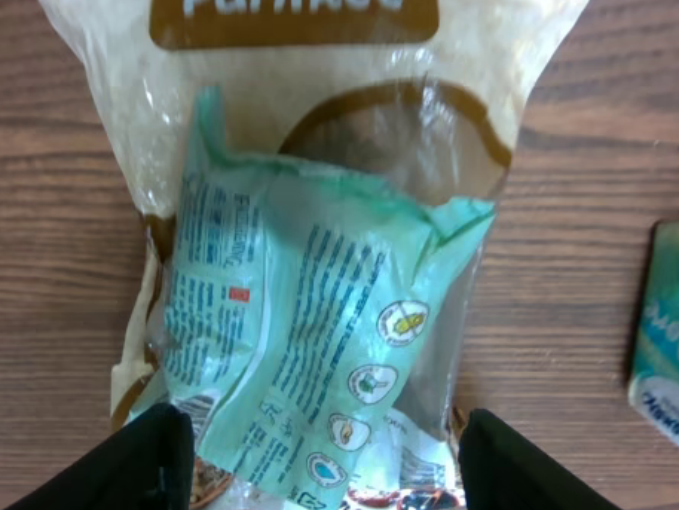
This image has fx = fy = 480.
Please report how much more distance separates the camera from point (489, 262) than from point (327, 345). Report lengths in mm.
62 mm
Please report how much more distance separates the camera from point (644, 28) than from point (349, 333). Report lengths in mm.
41 mm
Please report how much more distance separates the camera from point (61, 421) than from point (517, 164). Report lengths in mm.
31 mm
